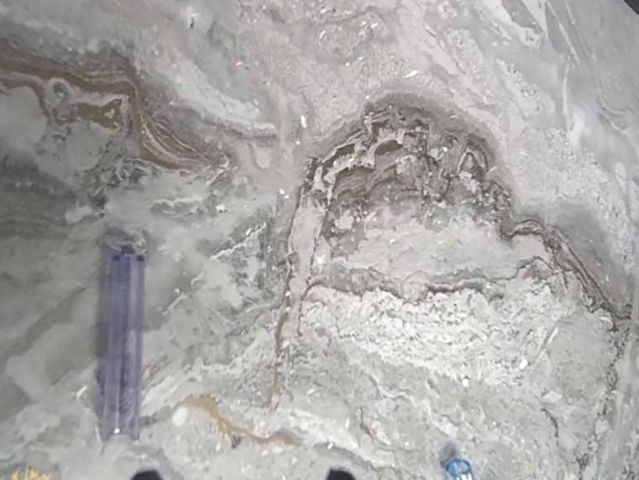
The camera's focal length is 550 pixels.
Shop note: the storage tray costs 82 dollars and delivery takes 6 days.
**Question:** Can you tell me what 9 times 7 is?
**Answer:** 9 times 7 is 63.

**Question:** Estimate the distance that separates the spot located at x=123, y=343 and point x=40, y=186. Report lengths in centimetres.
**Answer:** 4.7 cm.

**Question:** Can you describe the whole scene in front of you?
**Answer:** I'm looking at a grey and white marbled surface with brown and dark veins running through it. A long translucent purple object lies on the left, and a small blue item is partly visible near the bottom edge. There is also a bit of something yellow in the bottom left corner, and two dark tips show at the bottom edge.

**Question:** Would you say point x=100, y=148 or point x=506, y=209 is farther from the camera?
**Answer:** Point x=506, y=209.

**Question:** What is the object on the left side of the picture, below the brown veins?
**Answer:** It is a long, straight, translucent purple object, shaped like a bar or tube.

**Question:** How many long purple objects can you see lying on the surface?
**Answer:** I can see one long purple object.

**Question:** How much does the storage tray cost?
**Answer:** 82 dollars.

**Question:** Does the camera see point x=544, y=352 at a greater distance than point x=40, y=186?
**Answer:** Yes.

